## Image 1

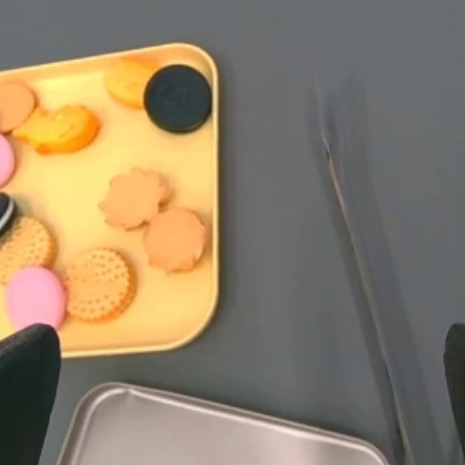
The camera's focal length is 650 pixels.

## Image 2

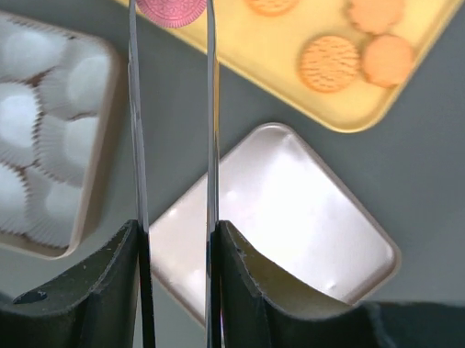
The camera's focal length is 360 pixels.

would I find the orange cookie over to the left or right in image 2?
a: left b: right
b
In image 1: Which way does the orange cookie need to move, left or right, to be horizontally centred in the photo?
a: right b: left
a
